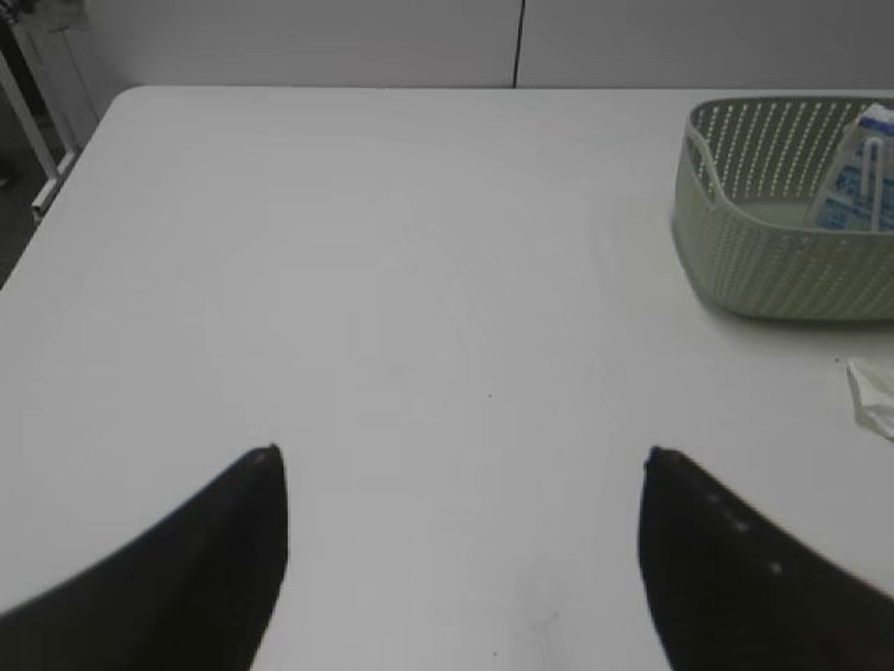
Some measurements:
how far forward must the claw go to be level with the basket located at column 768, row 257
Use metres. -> 0.300 m from the fingertips.
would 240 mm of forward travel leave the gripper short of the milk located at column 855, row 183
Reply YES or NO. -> YES
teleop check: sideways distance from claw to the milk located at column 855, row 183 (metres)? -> Approximately 0.266 m to the right.
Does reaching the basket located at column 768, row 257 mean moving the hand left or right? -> right
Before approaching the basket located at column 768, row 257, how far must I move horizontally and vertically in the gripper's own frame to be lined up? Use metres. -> It's 0.189 m to the right and 0.046 m down.
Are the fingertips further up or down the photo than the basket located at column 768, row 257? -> The fingertips are further down in the photo.
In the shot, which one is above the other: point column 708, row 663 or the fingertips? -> In the shot, the fingertips are above point column 708, row 663.
